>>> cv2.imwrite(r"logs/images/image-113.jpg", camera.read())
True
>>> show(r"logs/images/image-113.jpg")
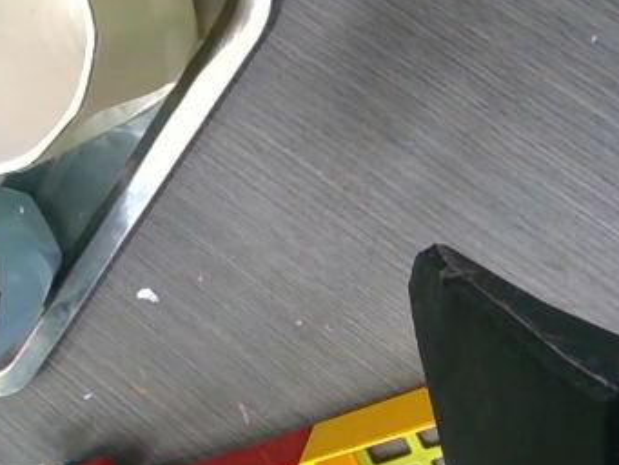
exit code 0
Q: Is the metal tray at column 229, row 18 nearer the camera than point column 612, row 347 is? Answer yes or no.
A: No.
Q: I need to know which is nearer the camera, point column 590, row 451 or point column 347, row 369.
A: Point column 590, row 451.
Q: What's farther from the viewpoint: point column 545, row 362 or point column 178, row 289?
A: Point column 178, row 289.
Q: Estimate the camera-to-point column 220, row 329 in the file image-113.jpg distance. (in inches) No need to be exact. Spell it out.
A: Thirteen inches.
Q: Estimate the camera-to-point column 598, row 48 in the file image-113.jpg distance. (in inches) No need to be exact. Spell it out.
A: Eleven inches.
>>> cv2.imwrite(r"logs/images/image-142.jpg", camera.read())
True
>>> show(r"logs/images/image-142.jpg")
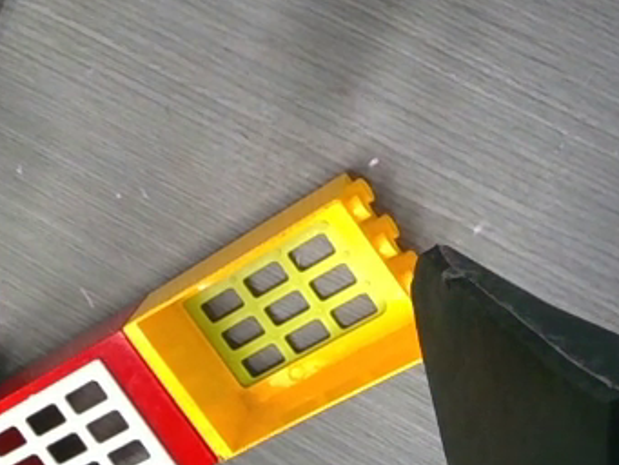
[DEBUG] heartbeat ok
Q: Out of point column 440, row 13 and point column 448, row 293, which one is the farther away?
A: Point column 440, row 13.
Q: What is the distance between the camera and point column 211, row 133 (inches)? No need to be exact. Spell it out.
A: Twelve inches.
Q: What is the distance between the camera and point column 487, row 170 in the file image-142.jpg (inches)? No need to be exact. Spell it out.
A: Eleven inches.
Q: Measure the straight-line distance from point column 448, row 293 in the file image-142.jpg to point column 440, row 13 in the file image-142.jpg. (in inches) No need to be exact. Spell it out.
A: Six inches.
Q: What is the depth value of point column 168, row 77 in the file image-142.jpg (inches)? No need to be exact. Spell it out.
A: Eleven inches.
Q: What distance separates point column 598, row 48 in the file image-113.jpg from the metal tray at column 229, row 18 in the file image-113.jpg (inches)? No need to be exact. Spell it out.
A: Five inches.
